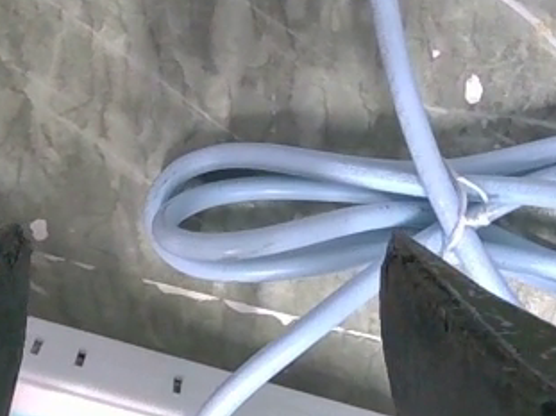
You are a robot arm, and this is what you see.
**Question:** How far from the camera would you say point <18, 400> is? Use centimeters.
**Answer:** I'd estimate 21.5 centimeters.

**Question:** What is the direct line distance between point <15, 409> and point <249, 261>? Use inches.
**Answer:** 3.0 inches

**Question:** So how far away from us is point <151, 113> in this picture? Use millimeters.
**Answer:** Roughly 235 millimeters.

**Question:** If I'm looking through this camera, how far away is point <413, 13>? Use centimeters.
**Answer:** About 22.2 centimeters from the camera.

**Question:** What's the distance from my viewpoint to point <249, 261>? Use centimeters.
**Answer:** About 22.4 centimeters.

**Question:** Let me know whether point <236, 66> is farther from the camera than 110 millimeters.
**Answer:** Yes.

